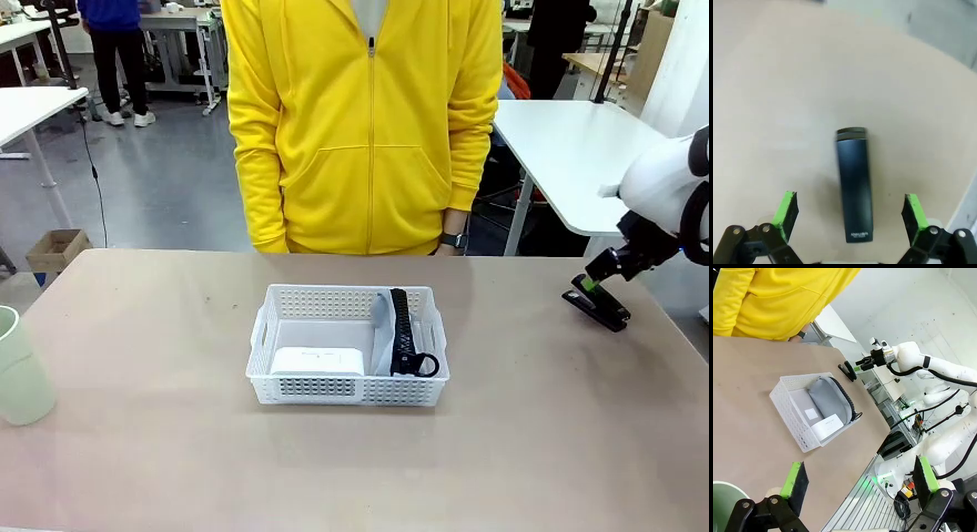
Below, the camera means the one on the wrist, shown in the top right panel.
Query: For pixel column 905, row 120 and the stapler at column 855, row 184, which is farther from the camera?
Result: pixel column 905, row 120
Query: Depth-wise, pixel column 911, row 9 or pixel column 729, row 171: which comes first?
Result: pixel column 729, row 171
Query: If I drew a straight line from pixel column 885, row 223 to the stapler at column 855, row 184, how long would it be (centimetres)? Just the number.
Result: 8.6
